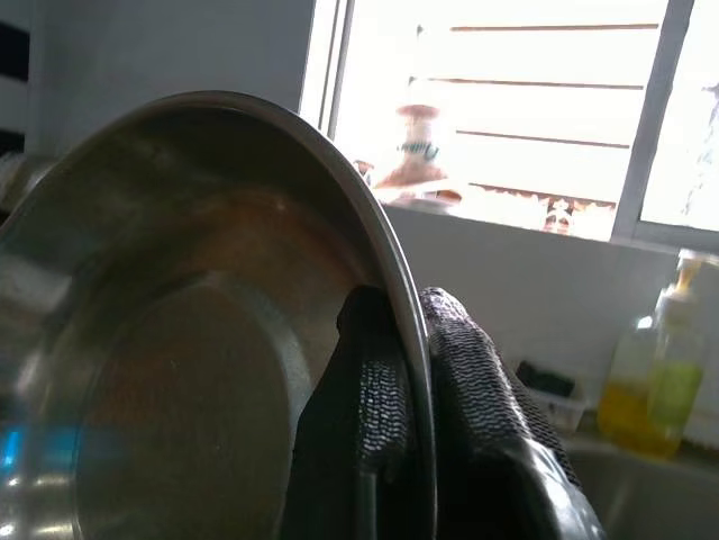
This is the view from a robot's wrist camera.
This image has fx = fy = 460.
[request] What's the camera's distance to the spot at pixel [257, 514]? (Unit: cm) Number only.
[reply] 12.2
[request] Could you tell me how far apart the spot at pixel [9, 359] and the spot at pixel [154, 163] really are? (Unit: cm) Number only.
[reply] 8.6
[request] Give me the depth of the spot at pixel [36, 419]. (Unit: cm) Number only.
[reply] 15.8
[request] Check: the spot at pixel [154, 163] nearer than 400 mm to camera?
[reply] yes
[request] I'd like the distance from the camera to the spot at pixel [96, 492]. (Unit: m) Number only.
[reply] 0.150
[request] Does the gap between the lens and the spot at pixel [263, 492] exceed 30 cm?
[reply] no
